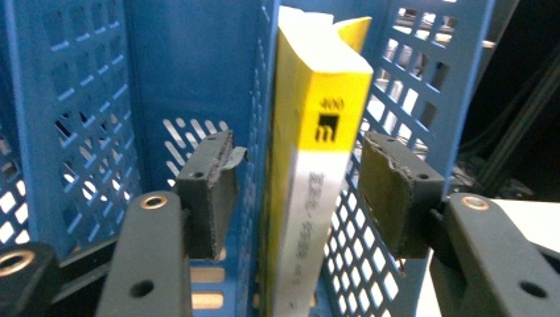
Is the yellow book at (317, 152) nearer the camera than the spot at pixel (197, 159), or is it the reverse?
the yellow book at (317, 152)

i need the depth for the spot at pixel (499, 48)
132 cm

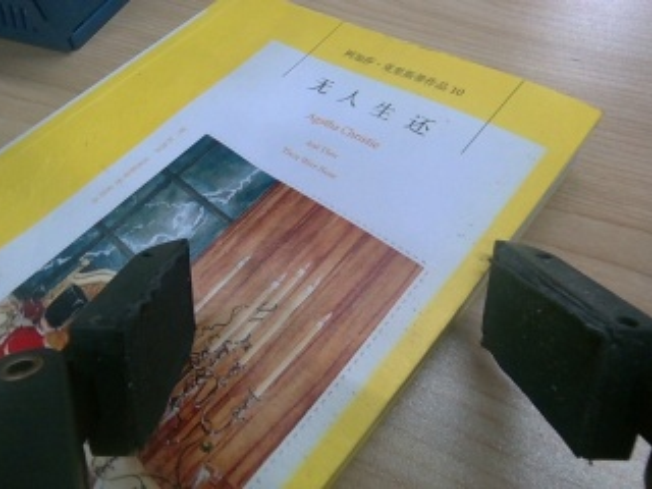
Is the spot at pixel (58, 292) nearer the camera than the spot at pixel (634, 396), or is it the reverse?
the spot at pixel (634, 396)

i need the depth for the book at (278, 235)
10 cm

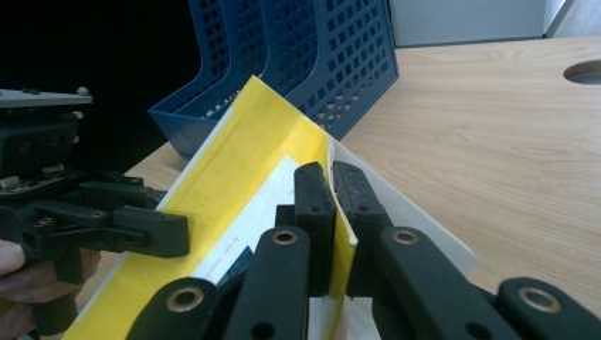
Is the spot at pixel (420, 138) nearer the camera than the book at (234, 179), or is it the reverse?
the book at (234, 179)

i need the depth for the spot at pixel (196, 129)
36 cm

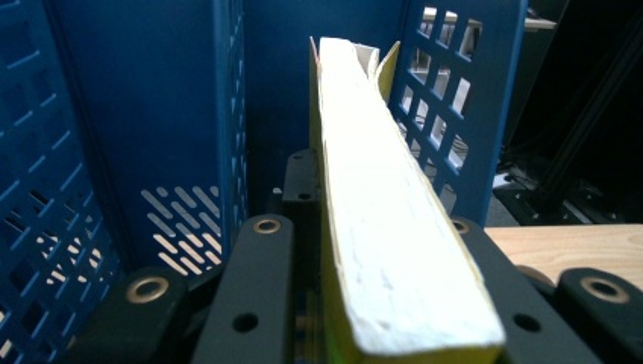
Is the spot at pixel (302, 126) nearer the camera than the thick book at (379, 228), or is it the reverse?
the thick book at (379, 228)

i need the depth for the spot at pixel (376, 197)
8 cm

